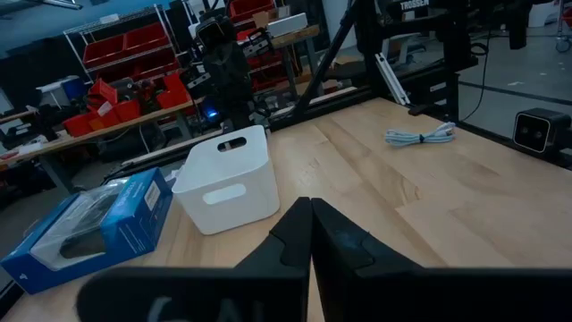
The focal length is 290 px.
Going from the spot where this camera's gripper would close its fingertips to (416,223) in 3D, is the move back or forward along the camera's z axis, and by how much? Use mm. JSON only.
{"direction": "forward", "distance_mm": 215}

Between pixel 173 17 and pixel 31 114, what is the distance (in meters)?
2.343

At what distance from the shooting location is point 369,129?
59.1 centimetres

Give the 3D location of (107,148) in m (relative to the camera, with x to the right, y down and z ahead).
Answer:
(-1.776, -0.155, 2.825)

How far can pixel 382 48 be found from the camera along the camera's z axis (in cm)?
72.2

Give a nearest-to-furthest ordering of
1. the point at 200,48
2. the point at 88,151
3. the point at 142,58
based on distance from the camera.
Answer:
the point at 200,48 < the point at 88,151 < the point at 142,58

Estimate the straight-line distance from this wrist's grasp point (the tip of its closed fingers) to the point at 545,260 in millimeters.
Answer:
260

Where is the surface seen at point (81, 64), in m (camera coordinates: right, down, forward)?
(-3.039, -1.456, 4.213)

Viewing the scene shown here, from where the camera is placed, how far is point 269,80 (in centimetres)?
380.5

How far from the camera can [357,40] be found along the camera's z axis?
2.430 feet

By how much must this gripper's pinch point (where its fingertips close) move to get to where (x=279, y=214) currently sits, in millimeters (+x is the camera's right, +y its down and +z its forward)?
(-23, 53, 303)

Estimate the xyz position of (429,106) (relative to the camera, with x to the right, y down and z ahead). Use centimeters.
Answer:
(28.8, -11.6, 58.7)

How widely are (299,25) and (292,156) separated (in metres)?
1.906

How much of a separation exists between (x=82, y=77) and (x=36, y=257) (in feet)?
16.268

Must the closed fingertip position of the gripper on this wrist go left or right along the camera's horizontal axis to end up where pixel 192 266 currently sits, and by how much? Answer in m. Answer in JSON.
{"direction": "left", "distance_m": 0.132}

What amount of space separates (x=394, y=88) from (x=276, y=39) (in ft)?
5.508

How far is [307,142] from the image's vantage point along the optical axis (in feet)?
2.028

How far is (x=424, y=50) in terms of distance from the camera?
274.7cm

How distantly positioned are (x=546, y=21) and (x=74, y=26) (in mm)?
6746

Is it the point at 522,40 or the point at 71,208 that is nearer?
the point at 71,208

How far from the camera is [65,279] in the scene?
40.7 cm

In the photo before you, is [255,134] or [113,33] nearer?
[255,134]

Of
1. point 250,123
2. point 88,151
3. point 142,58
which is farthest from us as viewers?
point 142,58

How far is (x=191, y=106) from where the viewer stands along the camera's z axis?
6.809ft

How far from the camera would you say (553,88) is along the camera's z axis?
7.810 feet

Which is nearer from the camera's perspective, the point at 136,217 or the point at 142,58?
the point at 136,217

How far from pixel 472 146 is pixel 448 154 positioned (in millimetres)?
39
